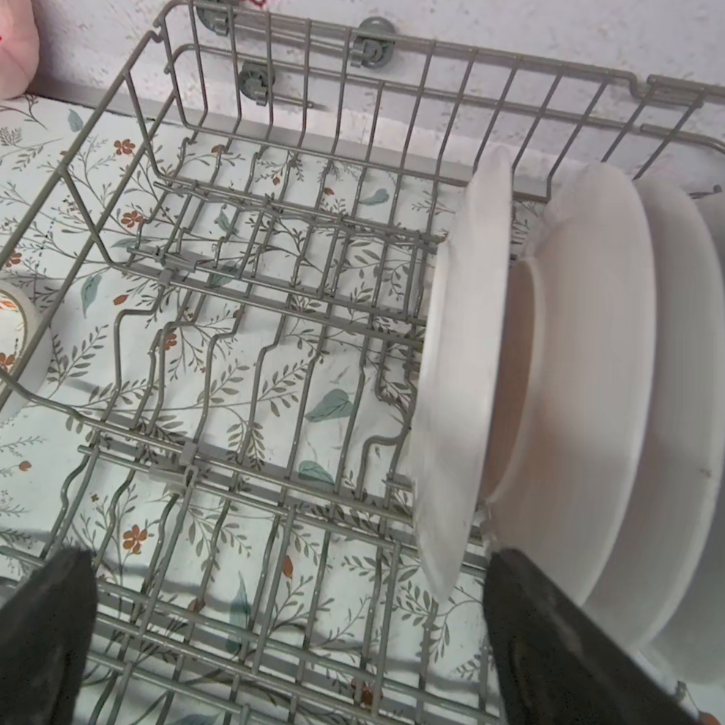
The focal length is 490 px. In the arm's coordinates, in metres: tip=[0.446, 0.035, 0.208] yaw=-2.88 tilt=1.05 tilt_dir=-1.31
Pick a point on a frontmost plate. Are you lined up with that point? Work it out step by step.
Frontmost plate: pixel (460, 372)
Spot straight below the gripper: (288, 619)
Offset right in the image ≈ 0.054 m
Offset up in the image ≈ 0.054 m
Image right, in the arm's axes = (cos(yaw), sin(yaw)) = (cos(-2.88), sin(-2.88)) = (-0.966, -0.259)
Image up, in the arm's axes = (-sin(yaw), cos(yaw)) = (0.259, -0.966)
Move = offset right × image right + offset up × image up = 0.054 × (-0.966, -0.259) + 0.054 × (0.259, -0.966) = (-0.038, -0.066) m
Goal = tip + move = (0.446, 0.035) + (-0.038, -0.066) = (0.408, -0.031) m
Length of the move = √((-0.038)² + (-0.066)²) = 0.076 m
Lined up (within 0.02 m)? 0.076 ≥ 0.02, so no
